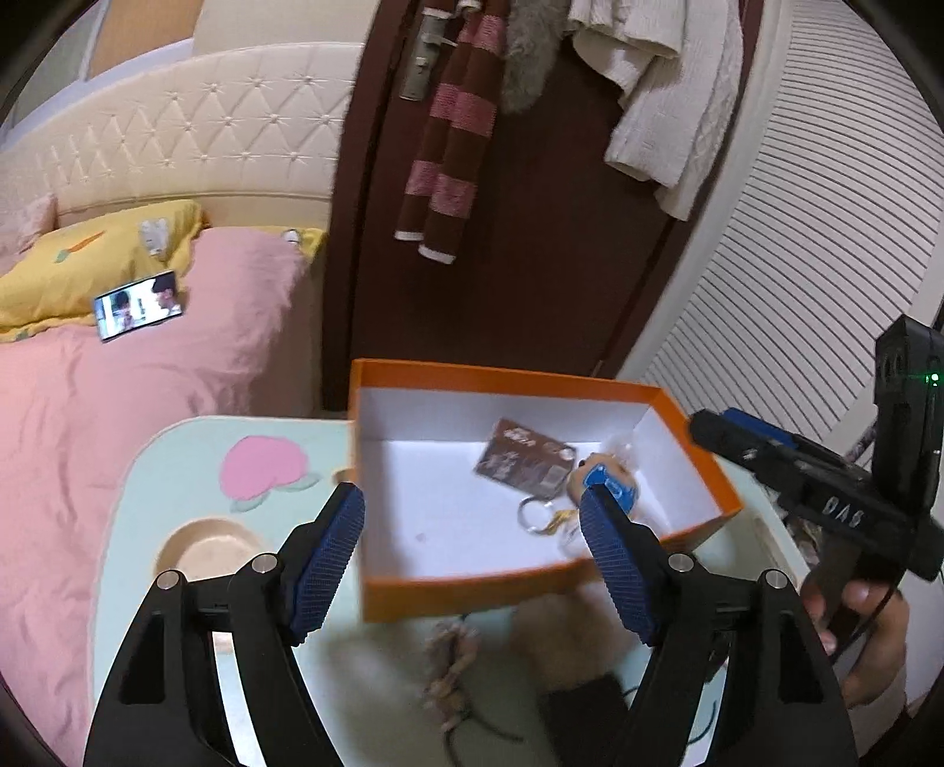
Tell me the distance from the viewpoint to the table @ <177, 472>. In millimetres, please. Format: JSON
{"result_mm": 170}
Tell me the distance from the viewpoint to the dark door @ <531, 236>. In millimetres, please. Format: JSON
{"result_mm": 718}
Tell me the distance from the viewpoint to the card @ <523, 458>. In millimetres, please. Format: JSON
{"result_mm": 220}
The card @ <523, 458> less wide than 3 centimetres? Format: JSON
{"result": false}
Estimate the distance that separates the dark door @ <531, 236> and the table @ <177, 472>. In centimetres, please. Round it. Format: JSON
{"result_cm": 74}
